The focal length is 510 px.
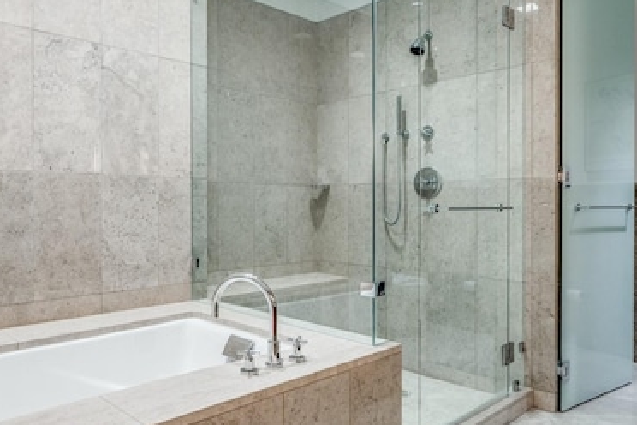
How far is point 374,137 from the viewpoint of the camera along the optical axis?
2.16 metres

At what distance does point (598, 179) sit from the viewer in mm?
2961

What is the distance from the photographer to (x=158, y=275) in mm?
2471

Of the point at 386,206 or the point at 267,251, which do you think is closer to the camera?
the point at 386,206

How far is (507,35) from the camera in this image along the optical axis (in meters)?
2.78

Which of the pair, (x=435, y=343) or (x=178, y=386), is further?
(x=435, y=343)

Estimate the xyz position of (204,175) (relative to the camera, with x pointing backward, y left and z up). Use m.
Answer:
(-2.65, 0.61, 0.20)

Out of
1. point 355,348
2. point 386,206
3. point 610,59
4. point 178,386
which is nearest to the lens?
point 178,386

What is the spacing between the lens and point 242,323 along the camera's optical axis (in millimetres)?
2131

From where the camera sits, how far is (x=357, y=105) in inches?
91.4

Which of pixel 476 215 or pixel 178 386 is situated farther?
pixel 476 215

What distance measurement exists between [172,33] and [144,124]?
0.50m

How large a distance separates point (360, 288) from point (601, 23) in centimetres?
214

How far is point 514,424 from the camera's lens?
8.54ft

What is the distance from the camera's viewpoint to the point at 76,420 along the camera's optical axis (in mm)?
1137

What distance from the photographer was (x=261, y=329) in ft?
6.66

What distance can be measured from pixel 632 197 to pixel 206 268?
99.8 inches

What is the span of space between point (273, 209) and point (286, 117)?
0.50 meters

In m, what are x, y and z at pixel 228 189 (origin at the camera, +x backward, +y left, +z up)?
(-2.65, 0.49, 0.12)

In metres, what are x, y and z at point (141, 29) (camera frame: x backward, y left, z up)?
(-2.37, 0.86, 0.88)

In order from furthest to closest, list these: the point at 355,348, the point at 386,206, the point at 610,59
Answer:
the point at 610,59 → the point at 386,206 → the point at 355,348

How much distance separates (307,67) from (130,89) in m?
0.90

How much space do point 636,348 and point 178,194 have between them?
10.5ft
